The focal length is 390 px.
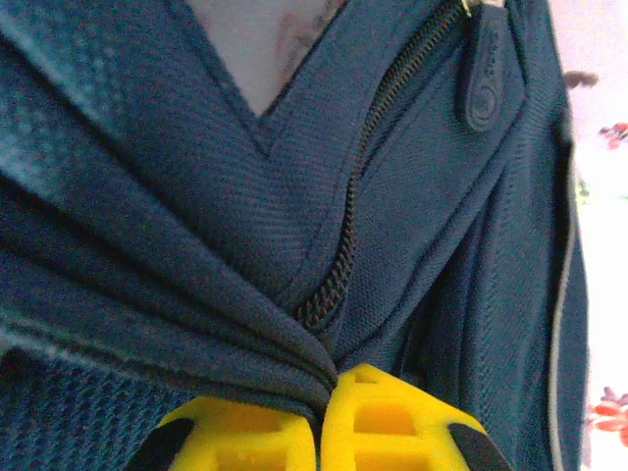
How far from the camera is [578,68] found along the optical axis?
1.463 ft

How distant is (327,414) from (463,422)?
0.022 meters

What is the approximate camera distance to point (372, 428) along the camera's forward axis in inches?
2.79

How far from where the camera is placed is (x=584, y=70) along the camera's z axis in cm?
44.7

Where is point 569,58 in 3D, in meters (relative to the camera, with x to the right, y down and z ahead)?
(0.293, -0.203, 0.437)

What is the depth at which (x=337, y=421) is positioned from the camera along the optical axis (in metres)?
0.063

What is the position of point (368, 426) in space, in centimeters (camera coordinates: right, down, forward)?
(1.0, 3.5, 7.1)

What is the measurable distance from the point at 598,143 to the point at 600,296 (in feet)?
0.873

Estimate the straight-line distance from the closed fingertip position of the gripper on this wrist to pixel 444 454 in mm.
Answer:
44

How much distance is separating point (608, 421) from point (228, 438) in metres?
0.762

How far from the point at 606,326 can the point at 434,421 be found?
750 mm

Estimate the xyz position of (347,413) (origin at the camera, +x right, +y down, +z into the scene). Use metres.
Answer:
(0.006, 0.031, 0.066)

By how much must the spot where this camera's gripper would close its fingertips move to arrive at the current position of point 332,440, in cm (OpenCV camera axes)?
(0.2, 0.1, -3.7)

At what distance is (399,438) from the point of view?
0.059 m

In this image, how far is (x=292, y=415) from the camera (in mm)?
64

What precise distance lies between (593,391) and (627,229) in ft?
0.923

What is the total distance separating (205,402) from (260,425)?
0.042 feet

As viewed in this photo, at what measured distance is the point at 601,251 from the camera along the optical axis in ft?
2.215

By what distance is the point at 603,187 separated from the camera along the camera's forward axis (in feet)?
2.224

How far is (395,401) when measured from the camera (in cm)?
7.0
